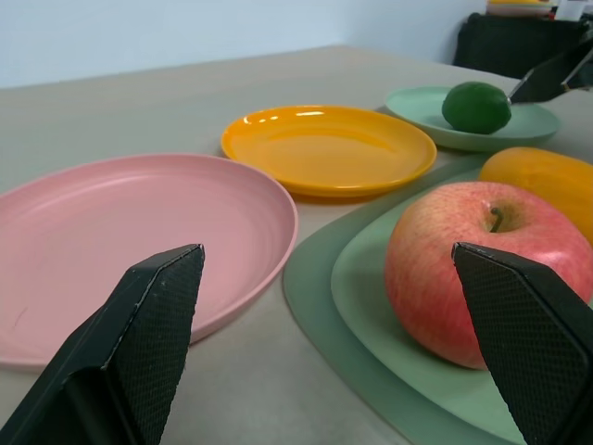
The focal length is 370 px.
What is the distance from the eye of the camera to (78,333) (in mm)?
63

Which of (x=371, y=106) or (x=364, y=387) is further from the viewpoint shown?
(x=371, y=106)

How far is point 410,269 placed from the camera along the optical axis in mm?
136

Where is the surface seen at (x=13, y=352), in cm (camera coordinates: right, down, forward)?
(-12.0, 5.4, 15.1)

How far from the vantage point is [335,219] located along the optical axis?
0.250 metres

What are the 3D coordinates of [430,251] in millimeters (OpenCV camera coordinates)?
(48, 10, 131)

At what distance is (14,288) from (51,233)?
5.1 centimetres

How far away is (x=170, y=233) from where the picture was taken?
0.767 ft

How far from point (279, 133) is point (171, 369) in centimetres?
33.0

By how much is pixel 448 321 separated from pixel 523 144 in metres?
0.289

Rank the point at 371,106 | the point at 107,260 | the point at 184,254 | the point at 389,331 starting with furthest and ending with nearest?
the point at 371,106
the point at 107,260
the point at 389,331
the point at 184,254

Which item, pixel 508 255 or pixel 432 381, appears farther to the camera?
pixel 432 381

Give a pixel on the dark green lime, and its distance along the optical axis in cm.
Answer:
(474,106), 36.1 cm

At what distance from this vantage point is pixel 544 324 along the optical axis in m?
0.065

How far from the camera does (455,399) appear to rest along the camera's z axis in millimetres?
140

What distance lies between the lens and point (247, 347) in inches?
6.45

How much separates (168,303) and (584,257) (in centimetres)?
13.9

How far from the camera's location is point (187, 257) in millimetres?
91
